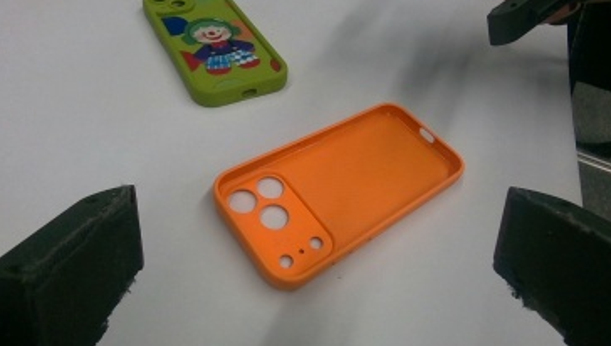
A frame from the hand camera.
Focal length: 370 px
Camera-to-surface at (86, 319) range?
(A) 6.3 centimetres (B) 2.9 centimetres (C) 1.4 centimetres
A
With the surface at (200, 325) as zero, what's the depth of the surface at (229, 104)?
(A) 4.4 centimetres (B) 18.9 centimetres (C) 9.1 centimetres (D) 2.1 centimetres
C
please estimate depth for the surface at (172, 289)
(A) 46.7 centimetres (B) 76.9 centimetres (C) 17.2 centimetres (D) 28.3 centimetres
C
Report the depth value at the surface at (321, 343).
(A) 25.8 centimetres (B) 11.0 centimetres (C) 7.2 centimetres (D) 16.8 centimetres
D
